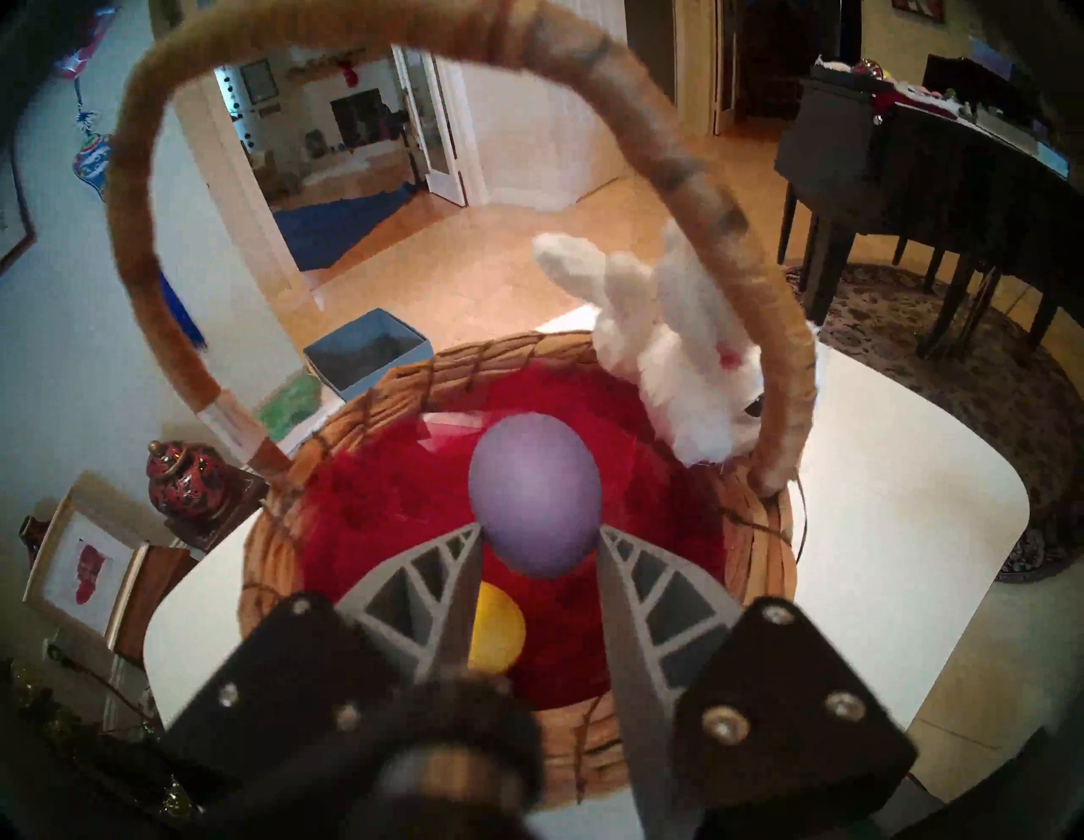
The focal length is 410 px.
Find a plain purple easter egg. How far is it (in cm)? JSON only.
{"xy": [535, 495], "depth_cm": 11.7}
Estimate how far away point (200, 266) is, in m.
0.987
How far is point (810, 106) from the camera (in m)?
0.978
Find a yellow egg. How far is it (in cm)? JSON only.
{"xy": [495, 636], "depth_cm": 13.0}
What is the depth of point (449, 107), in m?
2.737
